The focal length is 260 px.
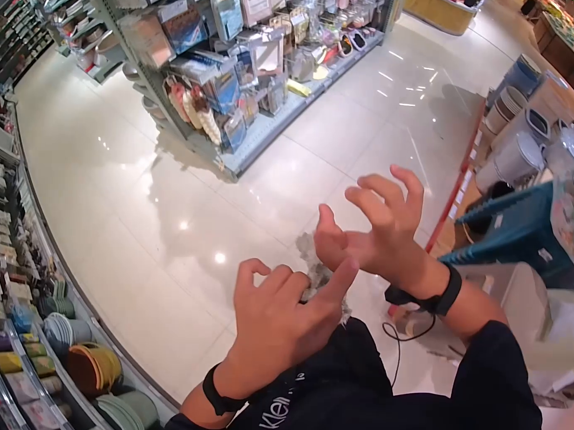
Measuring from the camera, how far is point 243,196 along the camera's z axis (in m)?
1.793

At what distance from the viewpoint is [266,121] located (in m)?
1.580

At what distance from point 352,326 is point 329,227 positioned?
2.016ft

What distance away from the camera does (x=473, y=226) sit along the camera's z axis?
1218mm

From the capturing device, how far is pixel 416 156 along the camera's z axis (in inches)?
220.79

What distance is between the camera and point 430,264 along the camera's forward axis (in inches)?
10.17

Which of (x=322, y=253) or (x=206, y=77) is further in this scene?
(x=206, y=77)

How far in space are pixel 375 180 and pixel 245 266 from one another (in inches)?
5.67

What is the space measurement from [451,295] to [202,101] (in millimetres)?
1181

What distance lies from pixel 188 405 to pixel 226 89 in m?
1.160

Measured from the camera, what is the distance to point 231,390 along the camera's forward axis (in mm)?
224

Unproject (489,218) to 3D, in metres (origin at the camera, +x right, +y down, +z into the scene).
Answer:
(1.006, 0.006, 0.993)

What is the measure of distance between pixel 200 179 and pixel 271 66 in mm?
920

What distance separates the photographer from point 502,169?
1183mm

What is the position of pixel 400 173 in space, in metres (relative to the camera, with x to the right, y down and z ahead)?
(0.102, -0.038, 0.214)

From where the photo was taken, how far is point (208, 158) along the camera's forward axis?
159.5 centimetres

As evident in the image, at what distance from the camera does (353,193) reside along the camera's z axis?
19.7 cm

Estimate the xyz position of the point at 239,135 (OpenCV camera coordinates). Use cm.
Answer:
(-27.2, -46.1, 142.3)

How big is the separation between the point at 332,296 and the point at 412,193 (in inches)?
4.61
